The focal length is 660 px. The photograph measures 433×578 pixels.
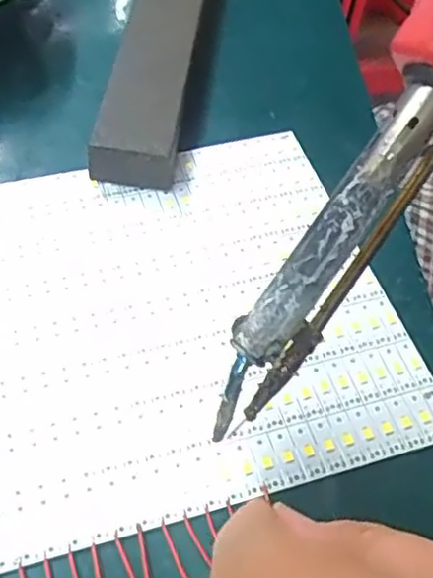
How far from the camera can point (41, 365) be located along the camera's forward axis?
8.33 inches

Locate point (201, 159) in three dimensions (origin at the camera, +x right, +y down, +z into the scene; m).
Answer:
(-0.006, -0.053, 0.270)

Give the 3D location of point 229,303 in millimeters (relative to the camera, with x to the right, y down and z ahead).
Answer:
(4, 5, 231)

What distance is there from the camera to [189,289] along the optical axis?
0.765 ft

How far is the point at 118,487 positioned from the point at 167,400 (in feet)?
0.099

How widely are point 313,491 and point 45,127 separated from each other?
7.07 inches

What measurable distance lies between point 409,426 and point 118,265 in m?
0.110

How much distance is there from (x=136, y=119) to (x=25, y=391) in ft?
0.371

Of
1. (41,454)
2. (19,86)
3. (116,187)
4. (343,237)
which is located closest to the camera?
(343,237)

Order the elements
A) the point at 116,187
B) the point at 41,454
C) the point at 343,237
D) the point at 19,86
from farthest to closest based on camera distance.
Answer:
the point at 19,86
the point at 116,187
the point at 41,454
the point at 343,237

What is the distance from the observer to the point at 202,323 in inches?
8.89

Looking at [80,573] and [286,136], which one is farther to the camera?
[286,136]

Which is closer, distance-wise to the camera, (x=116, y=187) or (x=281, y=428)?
(x=281, y=428)

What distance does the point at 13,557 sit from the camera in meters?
0.180

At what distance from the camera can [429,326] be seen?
0.234 meters

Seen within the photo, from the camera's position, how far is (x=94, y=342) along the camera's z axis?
218 millimetres

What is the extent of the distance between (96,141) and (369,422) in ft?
0.448

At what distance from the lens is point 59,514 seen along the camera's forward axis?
0.612ft

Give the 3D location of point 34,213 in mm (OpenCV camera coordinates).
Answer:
(-69, -28, 245)

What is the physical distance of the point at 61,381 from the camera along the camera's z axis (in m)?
0.209

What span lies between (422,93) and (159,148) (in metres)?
0.104

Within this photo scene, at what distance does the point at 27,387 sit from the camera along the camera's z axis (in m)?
0.207

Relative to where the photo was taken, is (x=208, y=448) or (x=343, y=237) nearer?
(x=343, y=237)
